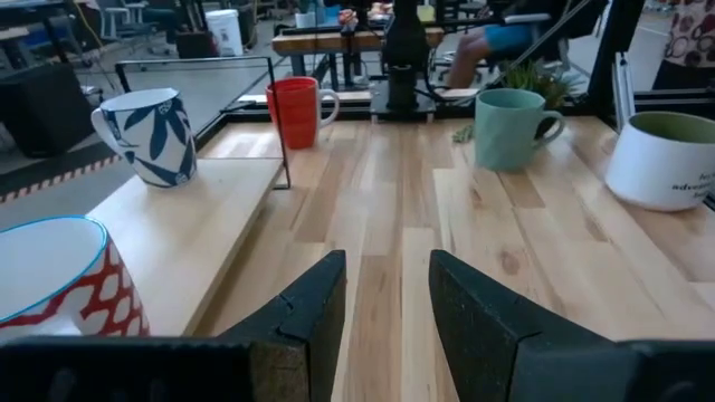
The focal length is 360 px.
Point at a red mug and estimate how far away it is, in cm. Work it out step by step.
Pixel: (298, 94)
Edge pixels: (297, 77), (313, 142)
Apparent size = sqrt((313 - 297)^2 + (142 - 77)^2) = 67 px
Physical size ≈ 11.5 cm
Distance = focal length * physical size / apparent size = 360 * 11.5 / 67 = 61.8 cm
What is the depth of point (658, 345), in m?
0.036
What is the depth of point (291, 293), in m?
0.076
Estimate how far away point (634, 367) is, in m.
0.038
